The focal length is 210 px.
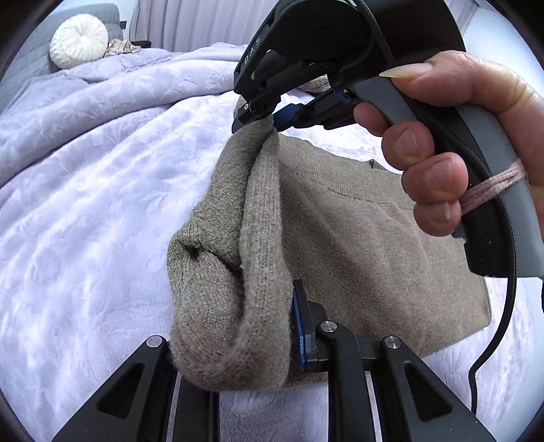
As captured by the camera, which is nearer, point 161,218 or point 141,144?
point 161,218

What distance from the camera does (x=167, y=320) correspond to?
0.129 meters

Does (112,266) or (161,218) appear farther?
(161,218)

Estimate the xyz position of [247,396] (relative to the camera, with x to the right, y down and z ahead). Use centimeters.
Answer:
(-1.8, 11.2, 11.0)

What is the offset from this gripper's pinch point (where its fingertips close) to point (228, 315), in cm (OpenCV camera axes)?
(-1.7, -0.3, -5.5)

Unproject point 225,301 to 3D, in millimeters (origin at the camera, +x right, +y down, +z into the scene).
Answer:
(-19, 28, 79)

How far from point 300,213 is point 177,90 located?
391mm

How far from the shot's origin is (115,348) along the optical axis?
10.1 cm

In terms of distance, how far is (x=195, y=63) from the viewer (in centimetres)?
35.5

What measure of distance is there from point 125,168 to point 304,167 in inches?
9.08

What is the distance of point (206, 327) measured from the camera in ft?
0.223

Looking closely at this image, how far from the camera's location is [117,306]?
0.399ft

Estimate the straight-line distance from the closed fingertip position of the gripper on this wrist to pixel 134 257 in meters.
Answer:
0.120

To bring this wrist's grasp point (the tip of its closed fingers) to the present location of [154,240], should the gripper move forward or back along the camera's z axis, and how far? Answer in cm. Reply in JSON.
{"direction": "forward", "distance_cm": 3.5}

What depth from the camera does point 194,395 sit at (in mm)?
46

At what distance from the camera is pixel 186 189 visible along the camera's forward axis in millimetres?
210

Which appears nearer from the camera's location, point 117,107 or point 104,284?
point 104,284

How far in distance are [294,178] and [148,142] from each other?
209 millimetres

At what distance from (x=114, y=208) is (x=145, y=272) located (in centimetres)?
8.5

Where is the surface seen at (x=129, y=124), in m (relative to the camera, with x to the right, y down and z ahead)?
(-0.244, -0.181, 0.257)

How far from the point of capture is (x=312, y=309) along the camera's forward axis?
0.094 metres

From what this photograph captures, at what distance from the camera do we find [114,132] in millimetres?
243

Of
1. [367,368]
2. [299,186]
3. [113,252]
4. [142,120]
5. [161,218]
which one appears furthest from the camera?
[142,120]

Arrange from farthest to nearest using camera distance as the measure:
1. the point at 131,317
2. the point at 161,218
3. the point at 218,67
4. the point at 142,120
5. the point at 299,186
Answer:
1. the point at 218,67
2. the point at 142,120
3. the point at 299,186
4. the point at 161,218
5. the point at 131,317

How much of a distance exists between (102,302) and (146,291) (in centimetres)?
4.3

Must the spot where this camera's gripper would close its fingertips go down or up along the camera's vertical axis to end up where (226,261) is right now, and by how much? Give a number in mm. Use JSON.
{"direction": "up", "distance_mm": 21}

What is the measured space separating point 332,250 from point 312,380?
0.112m
